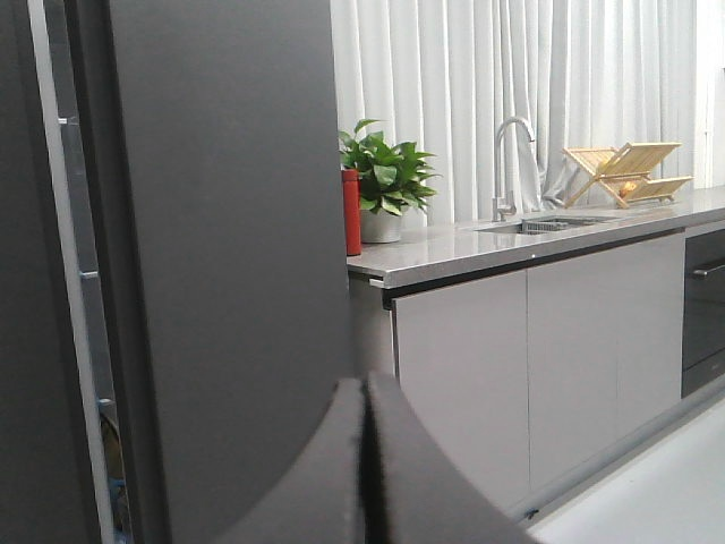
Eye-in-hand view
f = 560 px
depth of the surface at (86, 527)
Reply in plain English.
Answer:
Roughly 34.7 inches.
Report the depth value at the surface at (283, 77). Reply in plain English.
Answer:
The camera is 34.2 inches from the surface at (283, 77).
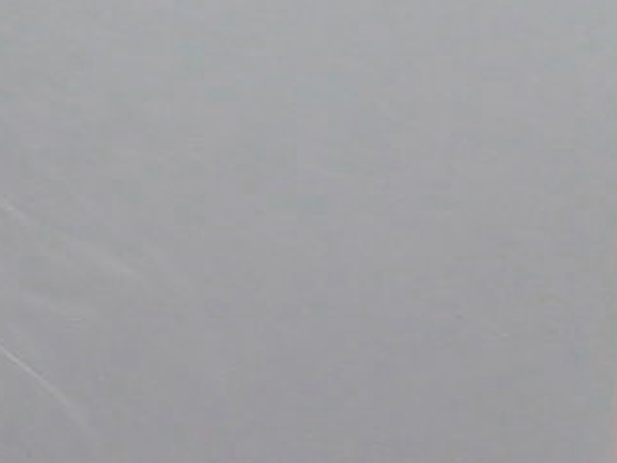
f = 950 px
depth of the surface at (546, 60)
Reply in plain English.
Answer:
Roughly 12.1 inches.
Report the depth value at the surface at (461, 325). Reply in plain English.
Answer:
The camera is 12.3 inches from the surface at (461, 325).
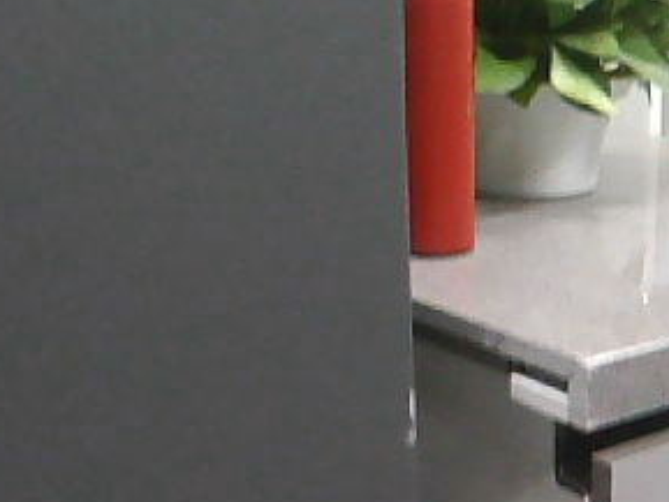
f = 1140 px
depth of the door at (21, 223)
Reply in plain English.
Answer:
Roughly 16.9 inches.
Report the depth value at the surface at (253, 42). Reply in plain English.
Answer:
The camera is 18.0 inches from the surface at (253, 42).
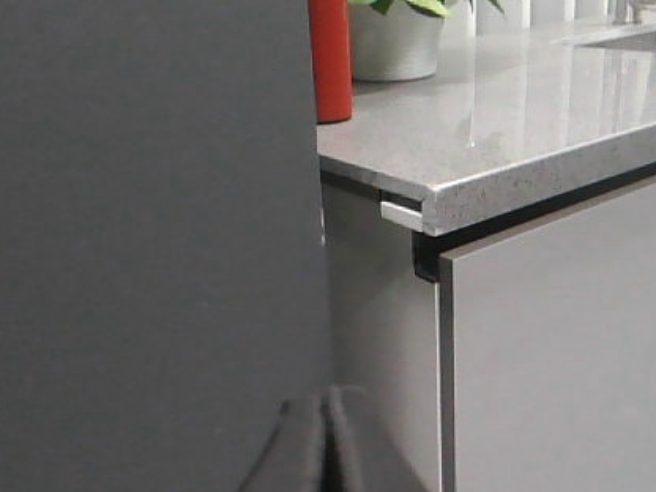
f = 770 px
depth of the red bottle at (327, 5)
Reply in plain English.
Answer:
Roughly 32.6 inches.
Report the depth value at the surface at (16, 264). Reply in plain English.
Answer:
The camera is 16.4 inches from the surface at (16, 264).
